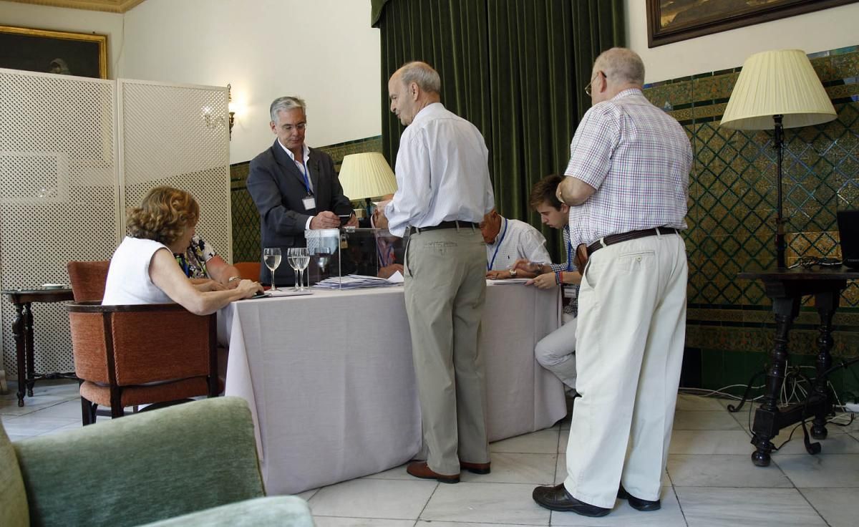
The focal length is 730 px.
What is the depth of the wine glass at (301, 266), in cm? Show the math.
Endpoints: (303, 247), (299, 290)
True size ≈ 18.2 cm
Size in the image = sqrt((303 - 299)^2 + (290 - 247)^2) = 43 px
Depth = focal length * true size / size in the image = 730 * 18.2 / 43 = 309.0 cm
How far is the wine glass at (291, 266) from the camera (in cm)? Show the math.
Endpoints: (294, 247), (293, 285)
True size ≈ 16.2 cm
Size in the image = sqrt((294 - 293)^2 + (285 - 247)^2) = 38 px
Depth = focal length * true size / size in the image = 730 * 16.2 / 38 = 311.2 cm
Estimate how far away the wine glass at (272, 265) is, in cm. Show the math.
Endpoints: (272, 247), (272, 290)
True size ≈ 18.1 cm
Size in the image = 290 - 247 = 43 px
Depth = focal length * true size / size in the image = 730 * 18.1 / 43 = 307.3 cm
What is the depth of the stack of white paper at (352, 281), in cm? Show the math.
Endpoints: (318, 282), (401, 282)
True size ≈ 36.9 cm
Size in the image = 401 - 318 = 83 px
Depth = focal length * true size / size in the image = 730 * 36.9 / 83 = 324.5 cm
